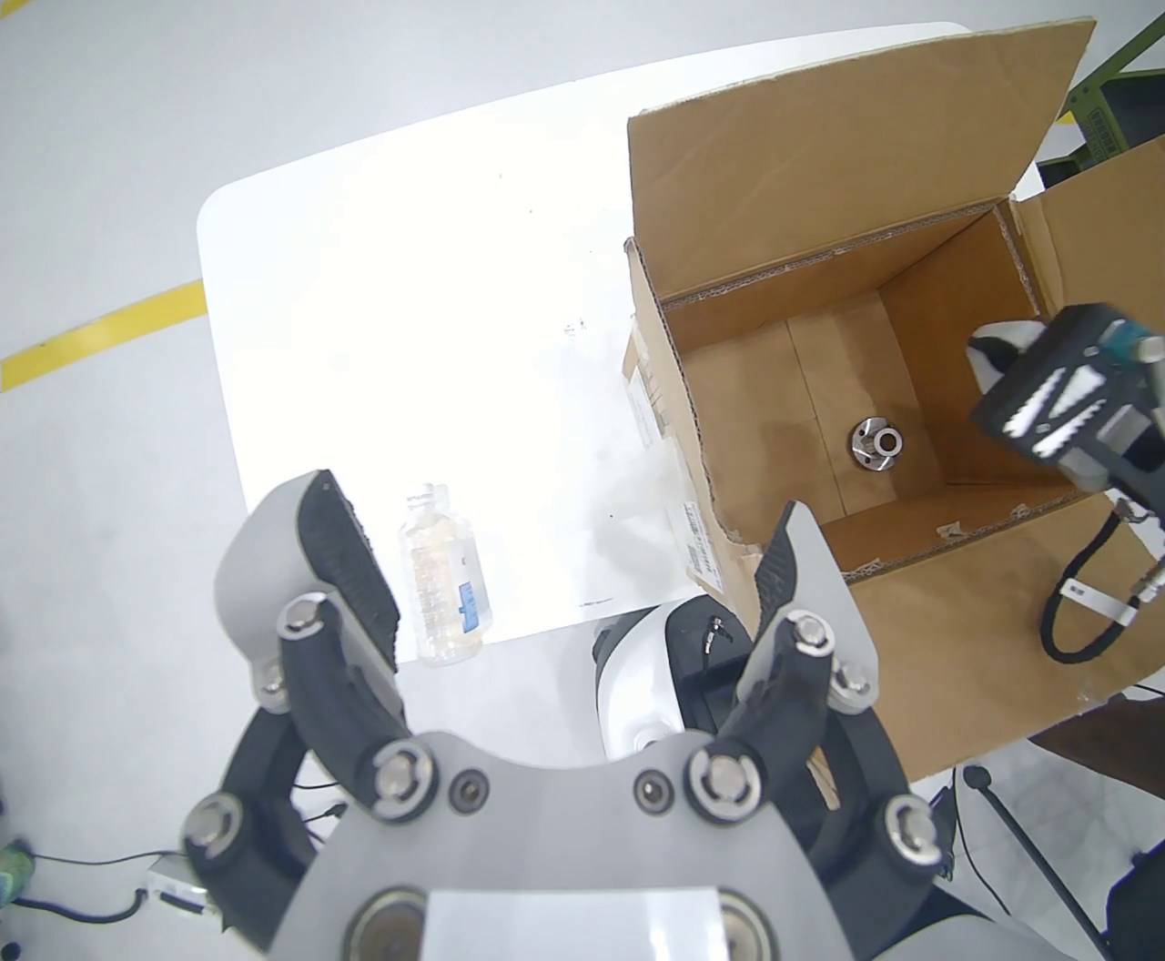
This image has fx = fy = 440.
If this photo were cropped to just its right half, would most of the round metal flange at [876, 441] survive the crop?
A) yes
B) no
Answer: A) yes
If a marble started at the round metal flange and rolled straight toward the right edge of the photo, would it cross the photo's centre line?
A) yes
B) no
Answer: B) no
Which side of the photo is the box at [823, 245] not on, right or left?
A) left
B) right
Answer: A) left
